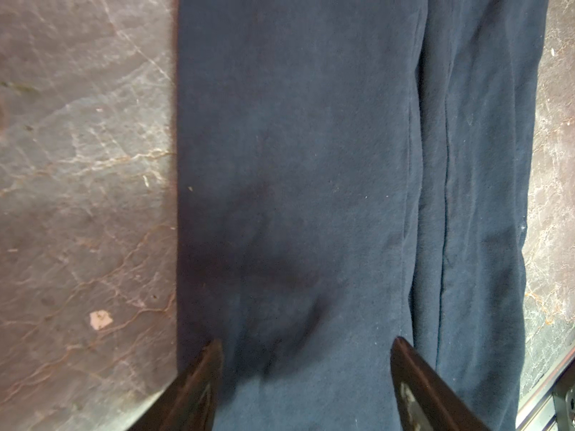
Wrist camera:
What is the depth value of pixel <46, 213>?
9.6 centimeters

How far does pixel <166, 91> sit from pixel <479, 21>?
19.2 centimeters

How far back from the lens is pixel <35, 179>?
9.4 centimeters

